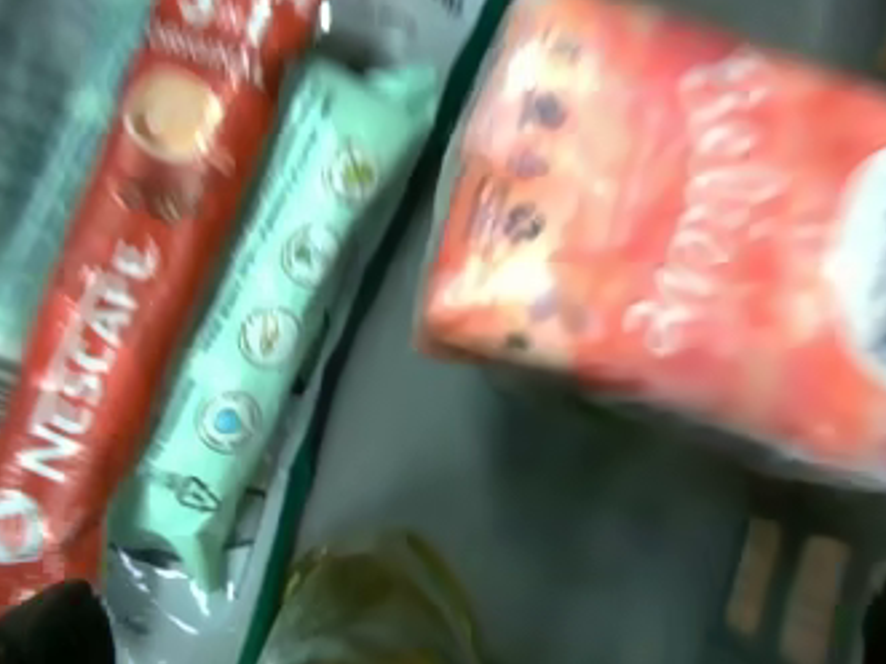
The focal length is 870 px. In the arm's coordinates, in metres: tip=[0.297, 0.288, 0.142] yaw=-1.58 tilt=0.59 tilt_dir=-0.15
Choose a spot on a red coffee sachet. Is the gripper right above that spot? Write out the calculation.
Red coffee sachet: pixel (121, 293)
Going straight down, the gripper lands at: (443, 514)
Gap right in the image ≈ -0.063 m
Gap up in the image ≈ 0.045 m
Image right, in the arm's axes = (cos(yaw), sin(yaw)) = (cos(-1.58), sin(-1.58)) = (-0.009, -1.000)
Image up, in the arm's axes = (-sin(yaw), cos(yaw)) = (1.000, -0.009)
Move = gap right · image right + gap up · image up = -0.063 · (-0.009, -1.000) + 0.045 · (1.000, -0.009) = (0.046, 0.063) m
Goal = tip + move = (0.297, 0.288) + (0.046, 0.063) = (0.343, 0.351) m
Distance to move = √(0.046² + 0.063²) = 0.078 m
Lined up (within 0.02 m)? 0.078 ≥ 0.02, so no
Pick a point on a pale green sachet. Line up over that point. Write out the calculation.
Pale green sachet: pixel (269, 317)
Going straight down, the gripper lands at: (443, 514)
Gap right in the image ≈ -0.037 m
Gap up in the image ≈ 0.043 m
Image right, in the arm's axes = (cos(yaw), sin(yaw)) = (cos(-1.58), sin(-1.58)) = (-0.009, -1.000)
Image up, in the arm's axes = (-sin(yaw), cos(yaw)) = (1.000, -0.009)
Move = gap right · image right + gap up · image up = -0.037 · (-0.009, -1.000) + 0.043 · (1.000, -0.009) = (0.043, 0.037) m
Goal = tip + move = (0.297, 0.288) + (0.043, 0.037) = (0.340, 0.325) m
Distance to move = √(0.043² + 0.037²) = 0.057 m
Lined up already (within 0.02 m)? 0.057 ≥ 0.02, so no
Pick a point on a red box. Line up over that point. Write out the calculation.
Red box: pixel (707, 261)
Going straight down, the gripper lands at: (443, 514)
Gap right in the image ≈ 0.030 m
Gap up in the image ≈ 0.043 m
Image right, in the arm's axes = (cos(yaw), sin(yaw)) = (cos(-1.58), sin(-1.58)) = (-0.009, -1.000)
Image up, in the arm's axes = (-sin(yaw), cos(yaw)) = (1.000, -0.009)
Move = gap right · image right + gap up · image up = 0.030 · (-0.009, -1.000) + 0.043 · (1.000, -0.009) = (0.043, -0.030) m
Goal = tip + move = (0.297, 0.288) + (0.043, -0.030) = (0.340, 0.258) m
Distance to move = √(0.043² + (-0.030)²) = 0.052 m
Lined up already (within 0.02 m)? 0.052 ≥ 0.02, so no
